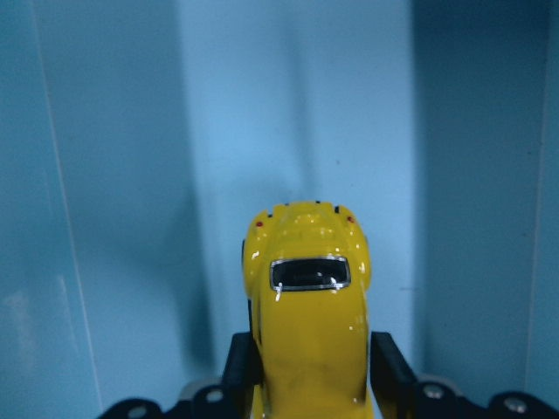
* **the glossy yellow beetle car at column 306, row 250 distance from fingertips:** 4.8 cm.
